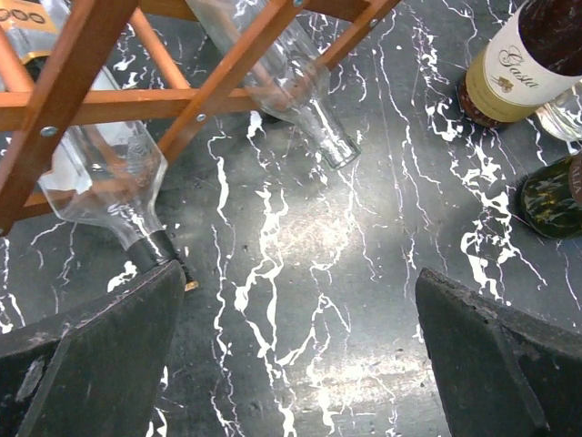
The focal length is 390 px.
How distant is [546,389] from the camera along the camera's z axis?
0.068m

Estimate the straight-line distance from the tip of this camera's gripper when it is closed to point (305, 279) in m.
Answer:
0.205

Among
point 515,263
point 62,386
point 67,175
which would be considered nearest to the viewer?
point 62,386

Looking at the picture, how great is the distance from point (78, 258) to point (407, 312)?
29.3 cm

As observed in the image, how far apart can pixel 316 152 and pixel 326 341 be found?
0.173m

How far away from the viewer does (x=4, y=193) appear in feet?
0.752

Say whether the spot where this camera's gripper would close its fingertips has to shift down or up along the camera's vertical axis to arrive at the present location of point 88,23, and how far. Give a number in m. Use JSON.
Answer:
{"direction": "up", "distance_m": 0.099}

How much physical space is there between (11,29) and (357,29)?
240mm

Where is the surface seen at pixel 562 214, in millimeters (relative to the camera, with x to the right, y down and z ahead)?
(231, -4, 324)

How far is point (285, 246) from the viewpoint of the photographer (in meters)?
0.355

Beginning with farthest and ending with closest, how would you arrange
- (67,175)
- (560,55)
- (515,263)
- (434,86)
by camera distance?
(434,86), (515,263), (560,55), (67,175)

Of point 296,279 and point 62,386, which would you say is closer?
point 62,386

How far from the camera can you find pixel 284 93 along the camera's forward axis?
0.965ft

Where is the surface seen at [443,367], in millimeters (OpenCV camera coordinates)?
(47, 45, 118)

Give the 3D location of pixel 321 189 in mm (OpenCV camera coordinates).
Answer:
(29, -27, 367)

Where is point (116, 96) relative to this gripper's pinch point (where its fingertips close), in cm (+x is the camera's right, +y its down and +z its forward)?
(-10.3, -8.9, 8.0)

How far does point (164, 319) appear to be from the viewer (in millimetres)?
129

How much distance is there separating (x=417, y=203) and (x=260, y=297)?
0.560 ft

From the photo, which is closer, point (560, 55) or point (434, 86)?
point (560, 55)

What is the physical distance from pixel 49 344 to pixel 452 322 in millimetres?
99

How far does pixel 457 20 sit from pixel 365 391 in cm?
38.4

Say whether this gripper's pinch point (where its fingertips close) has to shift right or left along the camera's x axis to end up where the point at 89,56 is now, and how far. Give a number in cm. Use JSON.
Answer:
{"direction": "left", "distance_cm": 9.2}

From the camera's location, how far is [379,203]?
36.8cm

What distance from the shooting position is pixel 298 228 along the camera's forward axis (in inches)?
14.13

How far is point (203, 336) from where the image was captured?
337mm

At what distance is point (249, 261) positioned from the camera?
351mm

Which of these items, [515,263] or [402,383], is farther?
[515,263]
